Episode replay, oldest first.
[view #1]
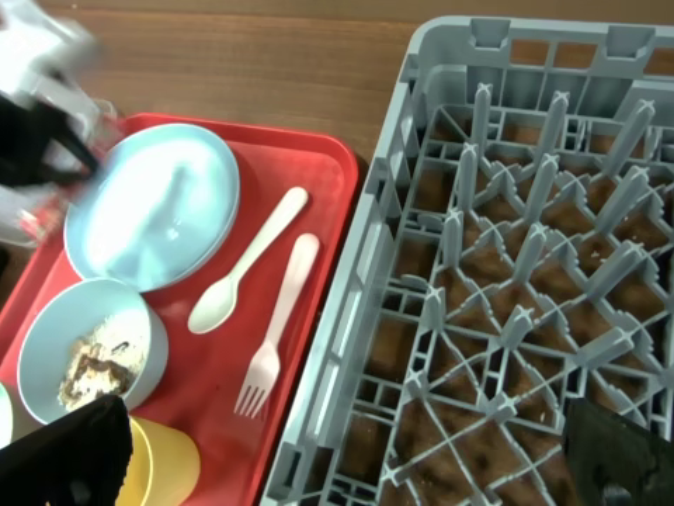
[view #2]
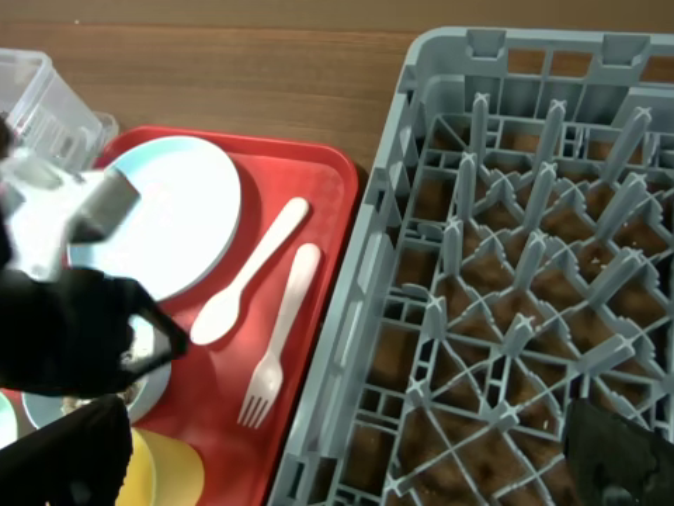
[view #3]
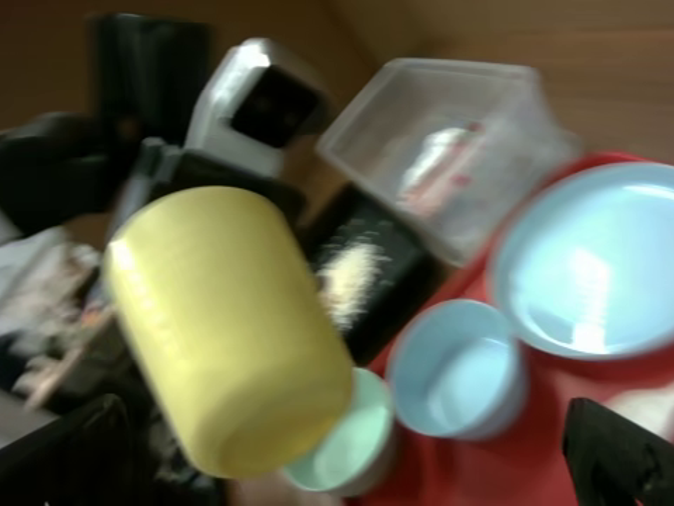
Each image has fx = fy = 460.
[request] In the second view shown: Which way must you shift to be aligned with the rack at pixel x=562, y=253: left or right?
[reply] right
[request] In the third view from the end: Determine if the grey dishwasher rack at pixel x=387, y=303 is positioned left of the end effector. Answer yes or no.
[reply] no
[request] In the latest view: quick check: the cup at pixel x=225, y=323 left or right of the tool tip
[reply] left
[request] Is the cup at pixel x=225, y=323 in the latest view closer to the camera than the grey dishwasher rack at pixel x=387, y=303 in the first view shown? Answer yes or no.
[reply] yes
